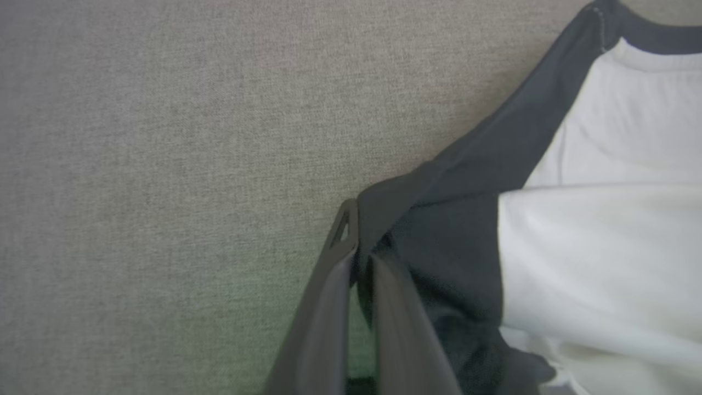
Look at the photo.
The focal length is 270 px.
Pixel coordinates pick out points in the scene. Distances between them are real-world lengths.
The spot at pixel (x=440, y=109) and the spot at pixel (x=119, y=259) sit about 0.16 m from each other.
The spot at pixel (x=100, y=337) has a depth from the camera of 0.11 m.
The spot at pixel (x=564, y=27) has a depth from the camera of 0.14 m.
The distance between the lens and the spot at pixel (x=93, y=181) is 0.13 m.
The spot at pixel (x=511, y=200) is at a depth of 0.13 m.
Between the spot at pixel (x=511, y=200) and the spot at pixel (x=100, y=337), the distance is 0.20 m.
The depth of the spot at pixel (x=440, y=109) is 0.13 m.
